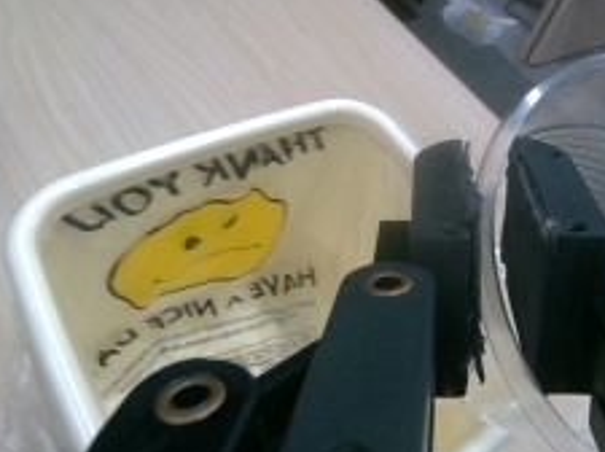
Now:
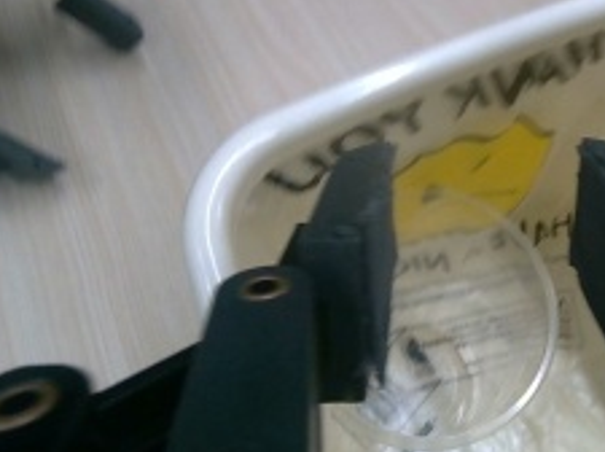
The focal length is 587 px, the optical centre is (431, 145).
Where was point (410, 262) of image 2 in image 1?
[182, 308]
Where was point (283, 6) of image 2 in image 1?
[83, 114]
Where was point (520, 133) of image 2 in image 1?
[258, 200]
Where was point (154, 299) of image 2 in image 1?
out of view
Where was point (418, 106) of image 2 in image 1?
[175, 175]
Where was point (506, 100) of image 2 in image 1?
[240, 176]
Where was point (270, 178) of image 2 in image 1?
[65, 220]
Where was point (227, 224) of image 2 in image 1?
[35, 240]
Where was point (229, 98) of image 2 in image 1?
[27, 188]
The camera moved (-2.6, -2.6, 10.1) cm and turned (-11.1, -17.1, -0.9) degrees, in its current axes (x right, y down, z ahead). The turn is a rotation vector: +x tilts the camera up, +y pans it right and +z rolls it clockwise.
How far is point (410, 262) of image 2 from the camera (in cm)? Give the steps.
Match in image 1: (182, 308)
Lens distortion: small
With the camera's turn undone = (182, 308) rotated by (11.1, 17.1, 0.9) degrees = (374, 180)
Disparity in y = 180 - 262 = -82 px
Pixels from centre = 180 - 145 = 35 px
Depth = (focal length · move down - pixels from centre · move ahead) / disparity = (587 · (-2.6) - 35 · 10.1) / (-82) = (-1526.2 - 353.5) / (-82) = -1879.7 / (-82) = 22.9 cm
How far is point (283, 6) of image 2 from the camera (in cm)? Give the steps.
Match in image 1: (83, 114)
Lens distortion: small
With the camera's turn undone = (83, 114) rotated by (11.1, 17.1, 0.9) degrees = (285, 3)
Disparity in y = 3 - 6 = -3 px, too small to triangulate
Depth by eye ≈ 33.6 cm
